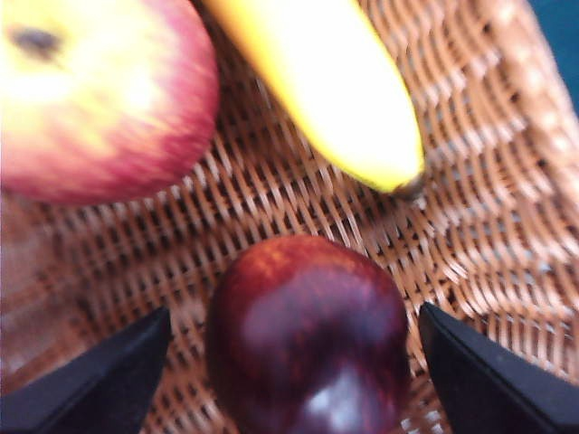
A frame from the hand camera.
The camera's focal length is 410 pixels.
Question: Please report the distance between the lens and the surface at <289, 197>.
Answer: About 16.1 centimetres.

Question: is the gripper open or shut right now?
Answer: it's open, with a gap between its two fingers.

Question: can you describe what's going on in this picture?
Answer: a few pieces of fruit are sitting in a woven basket, including an apple, something long and yellow like a banana, and a dark round fruit that looks like a plum. two black gripper fingers reach in from the bottom, on either side of the dark fruit.

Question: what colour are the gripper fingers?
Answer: they're black.

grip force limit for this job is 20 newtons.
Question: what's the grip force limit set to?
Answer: 20 newtons

Question: Is the red-yellow apple at <99, 100> nearer the camera than the yellow banana at <327, 90>, or is it the reverse?
Answer: Looks like the red-yellow apple.

